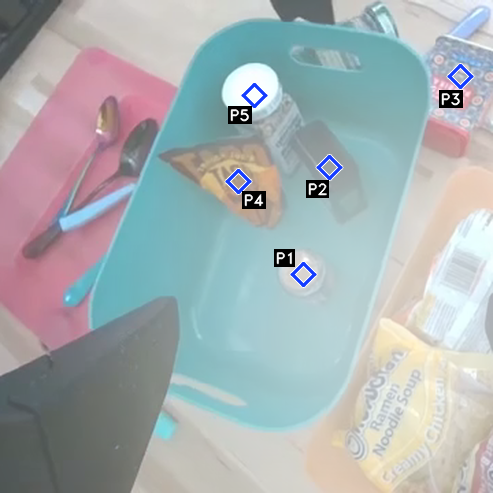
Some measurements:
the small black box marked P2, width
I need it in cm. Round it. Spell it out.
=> three centimetres
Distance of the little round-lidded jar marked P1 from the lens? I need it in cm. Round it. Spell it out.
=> thirty-six centimetres
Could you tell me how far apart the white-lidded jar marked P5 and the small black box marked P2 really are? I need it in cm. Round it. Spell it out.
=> eight centimetres
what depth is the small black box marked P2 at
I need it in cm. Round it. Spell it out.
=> thirty-five centimetres
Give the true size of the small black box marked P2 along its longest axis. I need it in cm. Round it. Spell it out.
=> nine centimetres
